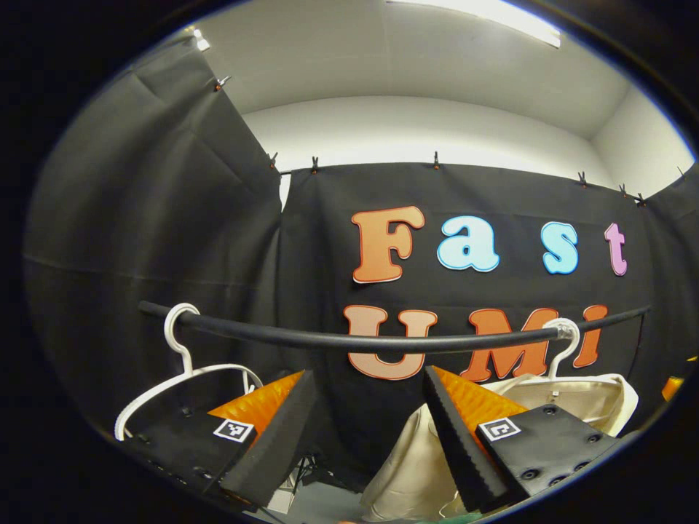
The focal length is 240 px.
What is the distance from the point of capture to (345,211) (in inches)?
37.17

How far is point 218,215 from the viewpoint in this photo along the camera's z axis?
0.617 m

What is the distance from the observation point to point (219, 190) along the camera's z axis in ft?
1.985

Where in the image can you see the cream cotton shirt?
(574, 404)

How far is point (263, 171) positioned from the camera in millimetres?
870

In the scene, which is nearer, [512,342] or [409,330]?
[512,342]

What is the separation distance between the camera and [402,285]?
784 mm

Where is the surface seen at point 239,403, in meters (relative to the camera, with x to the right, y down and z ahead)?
(-0.061, 0.085, 0.093)

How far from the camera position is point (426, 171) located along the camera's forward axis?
93.3 cm

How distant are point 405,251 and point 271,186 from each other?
676 millimetres

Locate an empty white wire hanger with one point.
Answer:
(187, 374)

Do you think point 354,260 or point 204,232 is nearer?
point 204,232

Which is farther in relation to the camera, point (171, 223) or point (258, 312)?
point (258, 312)

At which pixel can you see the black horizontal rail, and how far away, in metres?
(355, 340), 0.190 metres

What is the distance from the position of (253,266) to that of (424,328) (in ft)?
2.143

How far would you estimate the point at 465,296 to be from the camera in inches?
28.01

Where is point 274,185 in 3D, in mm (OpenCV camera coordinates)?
(-356, -409, 1005)

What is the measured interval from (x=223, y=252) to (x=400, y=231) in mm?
621

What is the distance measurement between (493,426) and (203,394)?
688 millimetres

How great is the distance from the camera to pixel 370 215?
89.6cm
